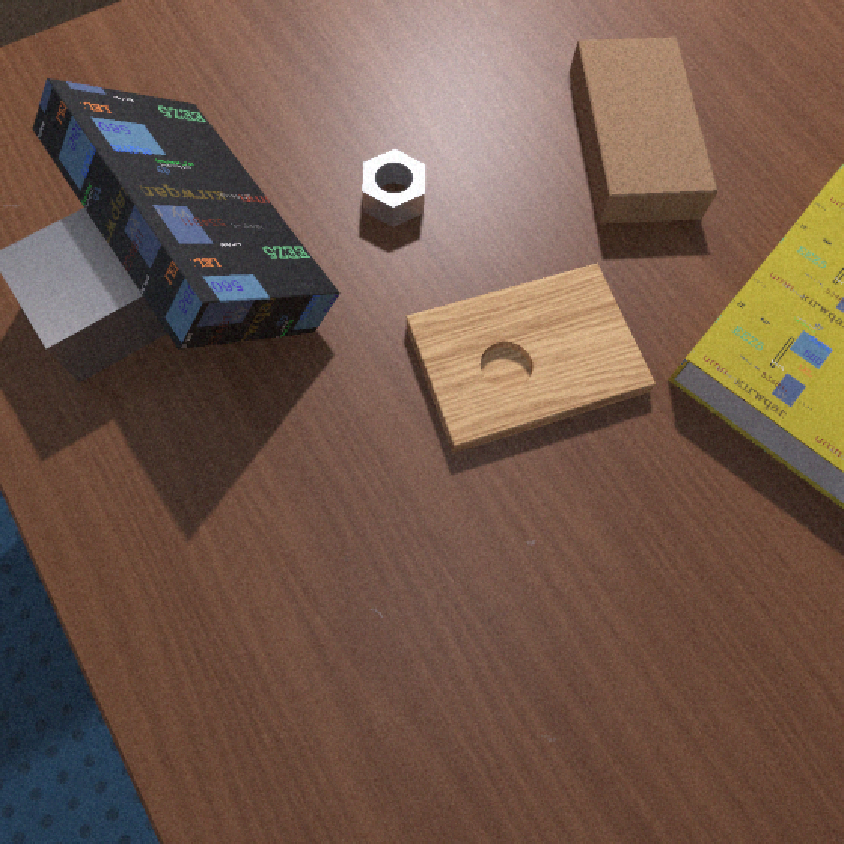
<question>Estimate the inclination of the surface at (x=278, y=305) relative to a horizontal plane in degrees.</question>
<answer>89</answer>
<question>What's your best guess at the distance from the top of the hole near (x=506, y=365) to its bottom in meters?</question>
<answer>0.006</answer>
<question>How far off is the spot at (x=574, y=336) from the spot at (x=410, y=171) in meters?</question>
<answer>0.124</answer>
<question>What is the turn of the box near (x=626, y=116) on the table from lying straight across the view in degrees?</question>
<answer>85</answer>
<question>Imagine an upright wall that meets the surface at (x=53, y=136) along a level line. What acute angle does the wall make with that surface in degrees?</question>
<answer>39</answer>
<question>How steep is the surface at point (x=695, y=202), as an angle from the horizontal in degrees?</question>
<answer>90</answer>
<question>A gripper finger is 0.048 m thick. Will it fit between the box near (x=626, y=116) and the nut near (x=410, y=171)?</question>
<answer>yes</answer>
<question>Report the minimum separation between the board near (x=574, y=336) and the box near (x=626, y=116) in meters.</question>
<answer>0.031</answer>
